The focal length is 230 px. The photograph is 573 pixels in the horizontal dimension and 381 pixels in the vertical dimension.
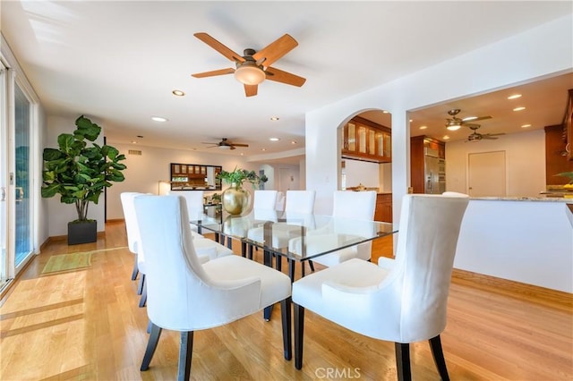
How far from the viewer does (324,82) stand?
293cm

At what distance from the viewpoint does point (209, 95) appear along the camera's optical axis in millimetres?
3295

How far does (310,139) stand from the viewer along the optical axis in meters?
4.14

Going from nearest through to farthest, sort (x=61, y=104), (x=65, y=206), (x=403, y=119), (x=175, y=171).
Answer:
(x=403, y=119), (x=61, y=104), (x=65, y=206), (x=175, y=171)

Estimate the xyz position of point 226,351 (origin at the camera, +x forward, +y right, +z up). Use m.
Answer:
(1.43, -0.37, -0.98)

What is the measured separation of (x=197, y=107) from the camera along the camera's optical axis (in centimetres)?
382

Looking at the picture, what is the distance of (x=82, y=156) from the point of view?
155 inches

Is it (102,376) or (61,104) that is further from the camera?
(61,104)

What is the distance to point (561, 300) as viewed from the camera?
198 centimetres

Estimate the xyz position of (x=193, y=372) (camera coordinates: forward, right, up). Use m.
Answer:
(1.27, -0.50, -0.99)

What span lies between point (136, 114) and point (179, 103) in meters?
1.18

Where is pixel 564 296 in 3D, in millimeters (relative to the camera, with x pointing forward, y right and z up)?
(1993, 2367, -903)

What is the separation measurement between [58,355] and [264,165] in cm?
945

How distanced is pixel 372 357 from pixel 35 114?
505cm

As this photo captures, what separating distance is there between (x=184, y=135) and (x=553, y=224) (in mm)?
6434

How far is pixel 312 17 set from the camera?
5.82ft

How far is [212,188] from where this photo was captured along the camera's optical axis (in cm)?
866

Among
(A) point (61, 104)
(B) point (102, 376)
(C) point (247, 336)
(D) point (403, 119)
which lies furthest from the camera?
(A) point (61, 104)

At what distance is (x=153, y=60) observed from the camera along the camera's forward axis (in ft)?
7.68

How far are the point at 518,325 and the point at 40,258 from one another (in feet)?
17.4

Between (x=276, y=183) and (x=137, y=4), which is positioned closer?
(x=137, y=4)

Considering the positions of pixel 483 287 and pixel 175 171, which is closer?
pixel 483 287

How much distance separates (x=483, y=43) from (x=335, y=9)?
151 centimetres
